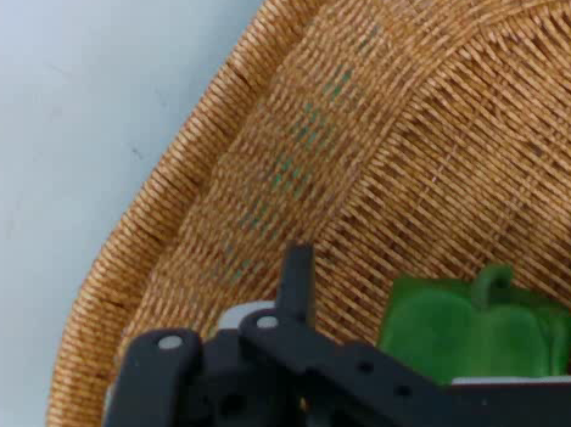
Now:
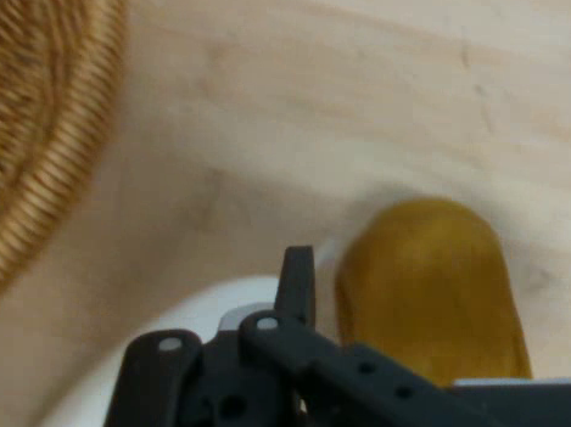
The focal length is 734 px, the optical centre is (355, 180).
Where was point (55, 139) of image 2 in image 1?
out of view
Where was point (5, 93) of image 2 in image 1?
out of view
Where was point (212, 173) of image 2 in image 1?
out of view
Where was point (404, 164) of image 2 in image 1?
out of view
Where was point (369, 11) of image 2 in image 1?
out of view
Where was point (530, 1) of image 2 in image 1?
out of view
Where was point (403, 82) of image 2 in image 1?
out of view
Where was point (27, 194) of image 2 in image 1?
out of view
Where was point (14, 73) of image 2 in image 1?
out of view
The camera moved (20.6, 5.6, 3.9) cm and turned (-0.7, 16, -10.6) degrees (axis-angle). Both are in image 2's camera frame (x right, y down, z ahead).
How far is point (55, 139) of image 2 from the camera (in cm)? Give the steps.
Same point in image 1: out of view, so can't triangulate
Depth ~ 19.2 cm
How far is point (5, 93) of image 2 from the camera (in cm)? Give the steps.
Same point in image 1: out of view, so can't triangulate
Depth ~ 26.7 cm
